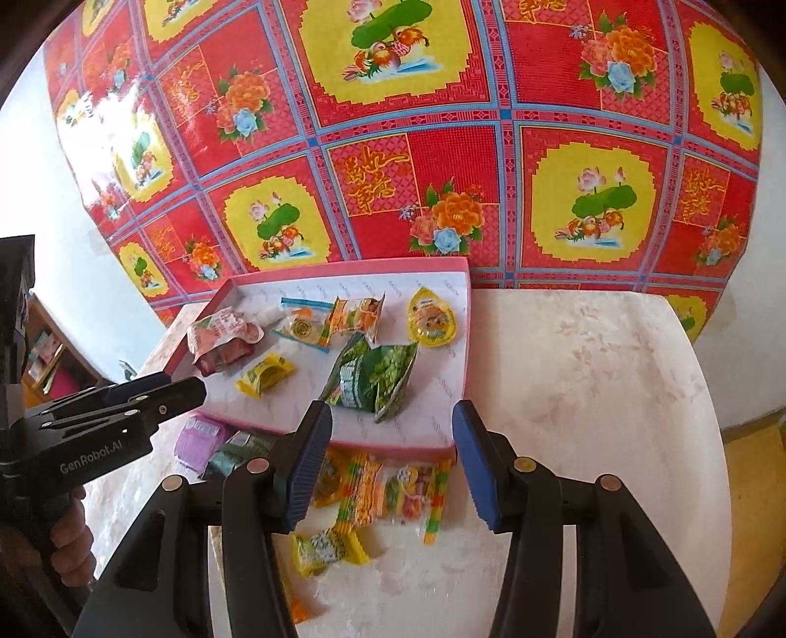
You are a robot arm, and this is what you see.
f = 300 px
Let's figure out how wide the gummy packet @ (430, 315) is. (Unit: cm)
3.6 centimetres.
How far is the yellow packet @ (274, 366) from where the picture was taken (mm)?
235 millimetres.
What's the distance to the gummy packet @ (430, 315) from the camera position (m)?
0.233 metres.
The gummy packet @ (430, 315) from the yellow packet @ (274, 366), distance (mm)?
133 millimetres.
